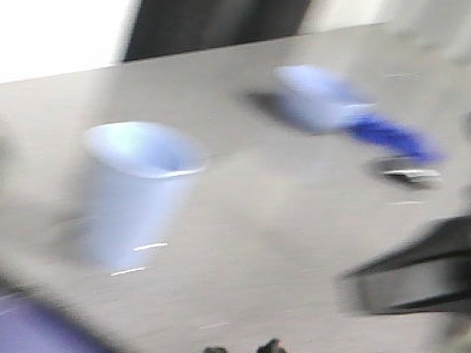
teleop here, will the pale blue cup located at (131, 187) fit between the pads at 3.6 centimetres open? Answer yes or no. No.
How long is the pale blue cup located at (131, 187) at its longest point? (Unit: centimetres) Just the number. 12.6
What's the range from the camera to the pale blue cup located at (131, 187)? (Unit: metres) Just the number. 0.464
